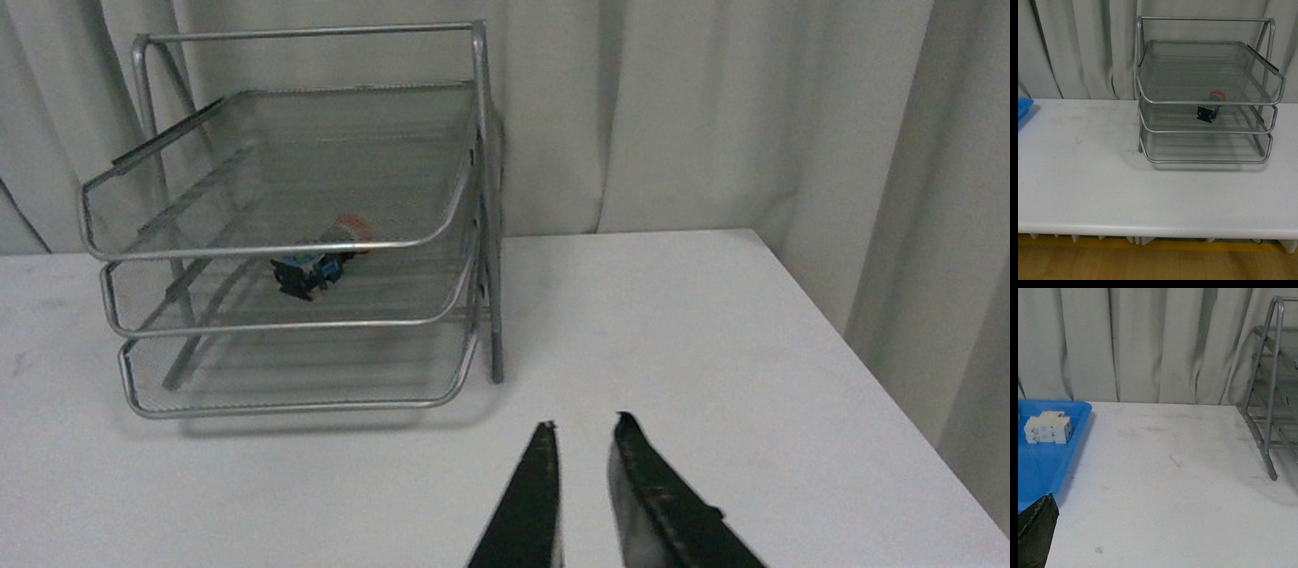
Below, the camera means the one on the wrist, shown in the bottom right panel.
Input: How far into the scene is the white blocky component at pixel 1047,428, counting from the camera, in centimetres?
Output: 59.7 cm
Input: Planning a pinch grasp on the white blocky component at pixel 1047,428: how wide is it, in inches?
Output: 3.3 in
